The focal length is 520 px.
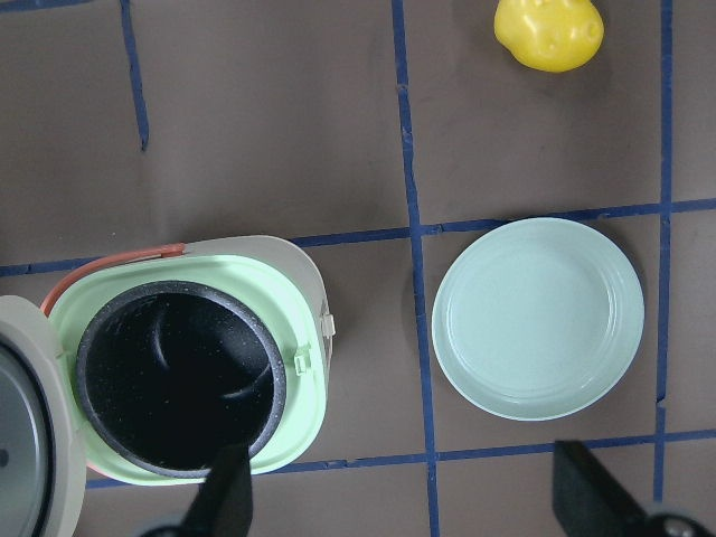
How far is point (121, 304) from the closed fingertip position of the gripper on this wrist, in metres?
0.24

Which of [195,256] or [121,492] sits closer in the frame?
[195,256]

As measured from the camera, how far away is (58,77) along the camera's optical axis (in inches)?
18.70

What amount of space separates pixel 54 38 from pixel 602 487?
1.804 ft

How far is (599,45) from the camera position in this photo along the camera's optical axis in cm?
43.1

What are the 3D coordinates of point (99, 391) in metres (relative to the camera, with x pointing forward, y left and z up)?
(0.349, 0.180, -0.085)

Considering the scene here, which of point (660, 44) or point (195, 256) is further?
point (660, 44)

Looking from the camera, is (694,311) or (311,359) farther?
(694,311)

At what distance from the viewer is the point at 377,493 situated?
556mm

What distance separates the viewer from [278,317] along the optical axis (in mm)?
336

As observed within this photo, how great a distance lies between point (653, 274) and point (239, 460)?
19.13 inches

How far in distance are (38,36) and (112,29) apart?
0.226 ft

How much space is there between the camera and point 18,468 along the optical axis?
30.4 cm

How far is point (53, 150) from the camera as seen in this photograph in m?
0.49

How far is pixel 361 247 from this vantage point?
50.3cm

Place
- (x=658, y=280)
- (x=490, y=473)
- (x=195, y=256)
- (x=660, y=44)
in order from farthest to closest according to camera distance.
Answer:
1. (x=490, y=473)
2. (x=658, y=280)
3. (x=660, y=44)
4. (x=195, y=256)

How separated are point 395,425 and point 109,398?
28.7cm

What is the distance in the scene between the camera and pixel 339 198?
49.4 centimetres

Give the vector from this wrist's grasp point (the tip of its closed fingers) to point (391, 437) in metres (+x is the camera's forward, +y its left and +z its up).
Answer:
(0.383, -0.017, -0.122)

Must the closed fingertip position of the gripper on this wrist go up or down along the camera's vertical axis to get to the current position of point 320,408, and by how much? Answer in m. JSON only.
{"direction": "down", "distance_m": 0.039}

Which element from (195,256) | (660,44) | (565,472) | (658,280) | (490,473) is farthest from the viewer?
(490,473)

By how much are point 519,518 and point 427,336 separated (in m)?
0.23

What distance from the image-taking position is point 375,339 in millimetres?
522

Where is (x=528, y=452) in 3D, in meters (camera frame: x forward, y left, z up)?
(0.543, -0.172, -0.197)

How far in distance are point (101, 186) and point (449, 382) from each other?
0.39 metres

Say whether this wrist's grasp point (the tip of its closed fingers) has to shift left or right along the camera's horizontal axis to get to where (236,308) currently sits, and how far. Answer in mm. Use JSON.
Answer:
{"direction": "left", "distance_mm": 92}

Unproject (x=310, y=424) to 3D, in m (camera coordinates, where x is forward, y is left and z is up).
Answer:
(0.359, 0.038, -0.111)
